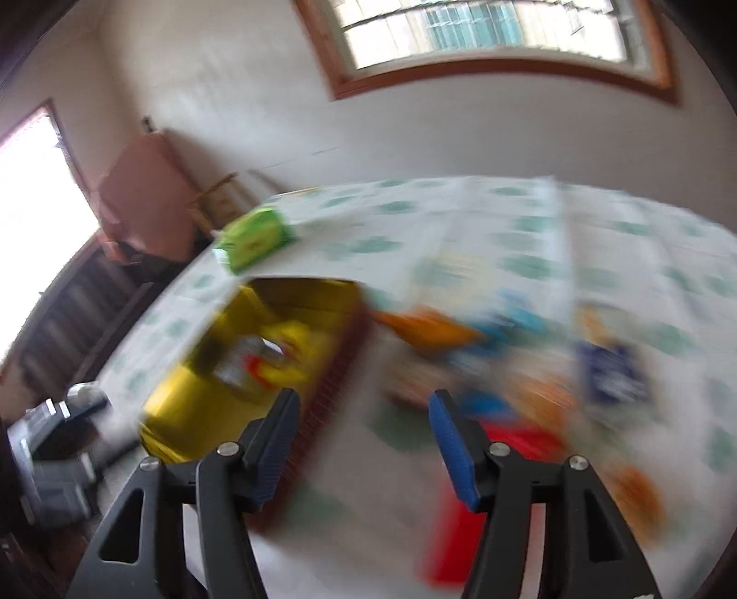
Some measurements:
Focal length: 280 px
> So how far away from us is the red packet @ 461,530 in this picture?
12.3 centimetres
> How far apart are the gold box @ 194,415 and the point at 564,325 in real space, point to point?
39.0 centimetres
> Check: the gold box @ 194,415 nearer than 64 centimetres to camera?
yes
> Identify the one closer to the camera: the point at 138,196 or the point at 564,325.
the point at 564,325
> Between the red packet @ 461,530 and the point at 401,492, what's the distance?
5.3 centimetres
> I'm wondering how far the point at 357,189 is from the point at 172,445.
57.2 centimetres
